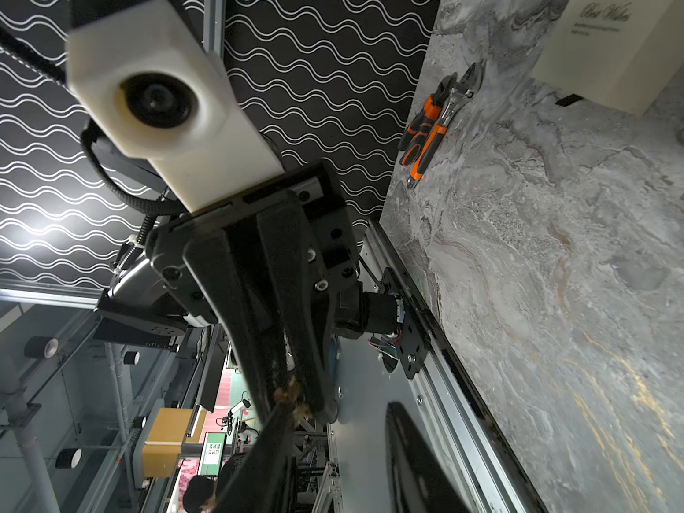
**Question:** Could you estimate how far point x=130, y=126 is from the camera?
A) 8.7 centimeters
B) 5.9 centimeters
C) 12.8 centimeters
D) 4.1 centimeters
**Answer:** A

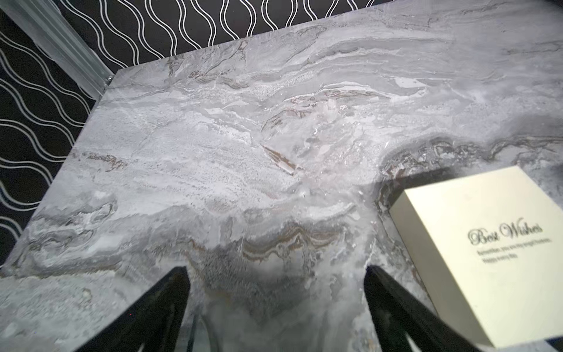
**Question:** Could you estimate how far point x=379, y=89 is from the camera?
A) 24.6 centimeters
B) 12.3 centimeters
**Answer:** A

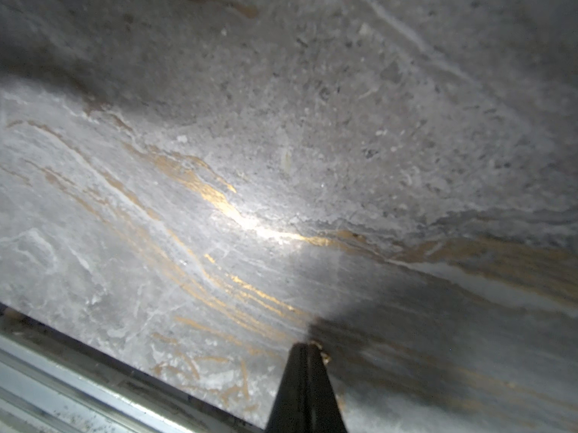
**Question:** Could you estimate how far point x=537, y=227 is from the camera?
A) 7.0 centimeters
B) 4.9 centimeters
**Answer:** A

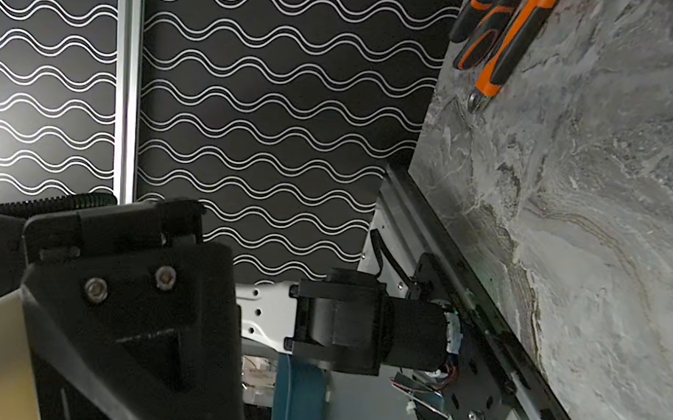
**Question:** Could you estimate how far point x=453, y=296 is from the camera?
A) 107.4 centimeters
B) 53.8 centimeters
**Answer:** B

